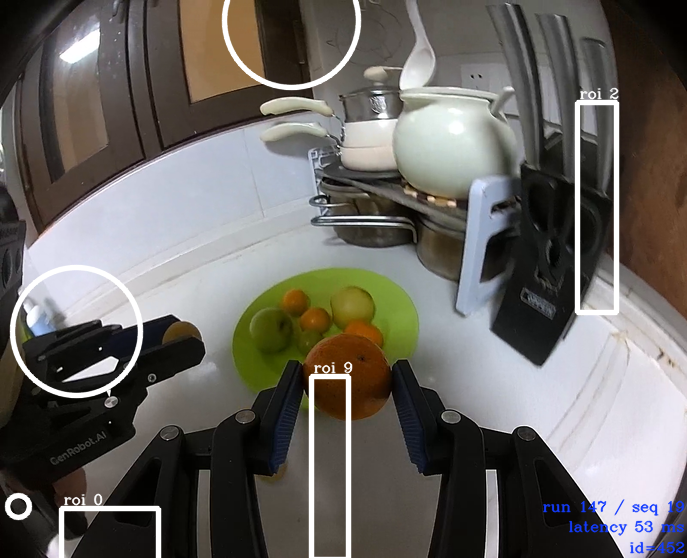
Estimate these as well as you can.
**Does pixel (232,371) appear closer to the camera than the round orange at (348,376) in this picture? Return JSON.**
{"result": false}

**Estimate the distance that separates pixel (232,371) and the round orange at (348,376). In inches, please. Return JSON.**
{"result_in": 9.1}

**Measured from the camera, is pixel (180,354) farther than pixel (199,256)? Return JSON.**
{"result": false}

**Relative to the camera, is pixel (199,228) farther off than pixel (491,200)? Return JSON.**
{"result": true}

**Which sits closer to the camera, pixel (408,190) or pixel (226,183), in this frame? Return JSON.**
{"result": "pixel (408,190)"}

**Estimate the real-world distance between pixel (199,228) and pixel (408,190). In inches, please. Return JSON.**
{"result_in": 16.4}

